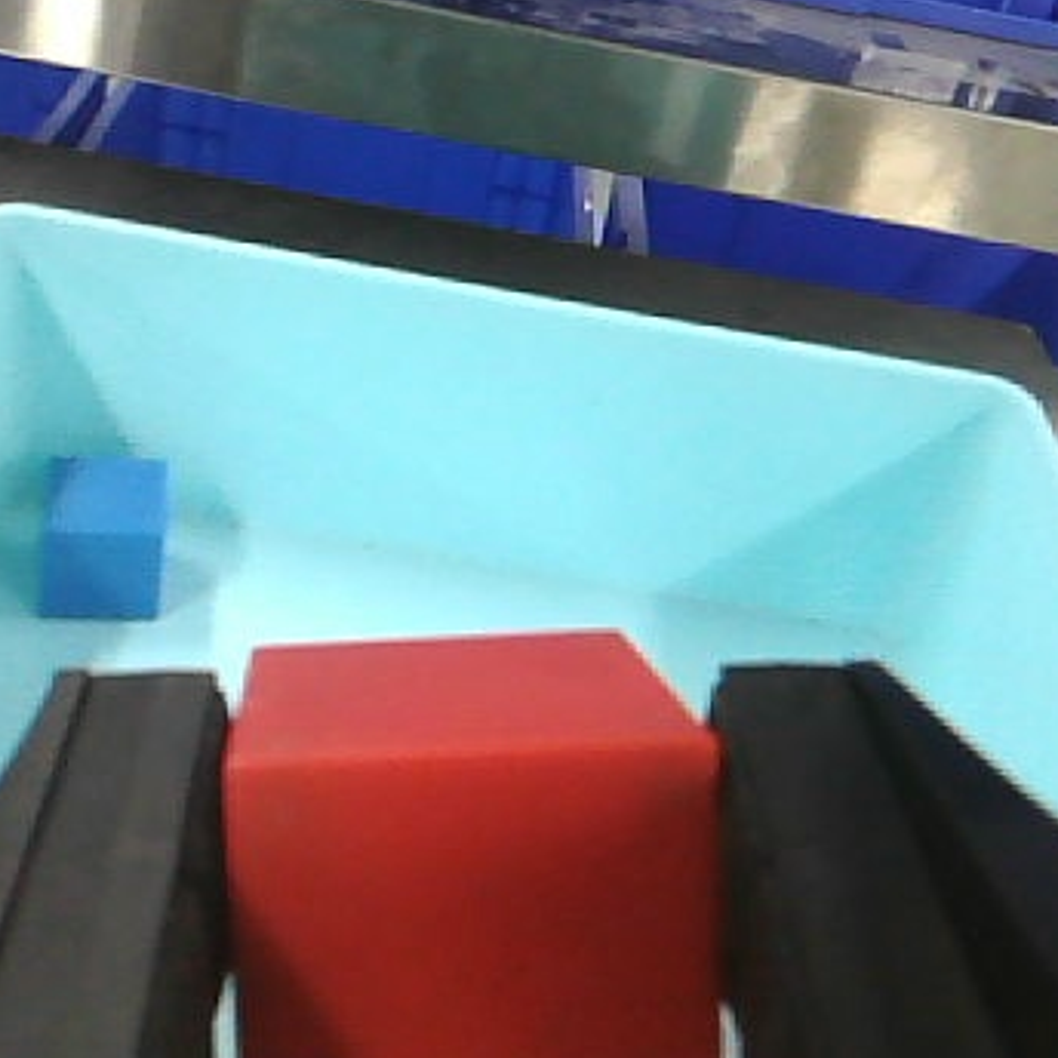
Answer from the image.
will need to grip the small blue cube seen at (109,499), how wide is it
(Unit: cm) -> 3.2
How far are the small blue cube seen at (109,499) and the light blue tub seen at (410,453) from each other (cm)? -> 9.4
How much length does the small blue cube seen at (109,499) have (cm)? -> 4.6
